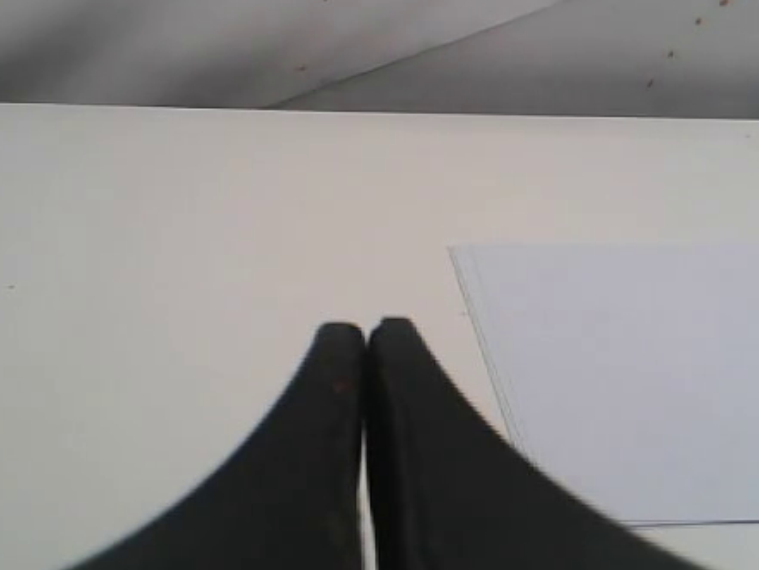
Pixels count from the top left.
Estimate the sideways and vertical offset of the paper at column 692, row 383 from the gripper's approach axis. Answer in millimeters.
It's 170mm to the right and 175mm down in the gripper's frame.

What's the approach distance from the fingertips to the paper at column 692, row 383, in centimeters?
About 27cm along the axis.

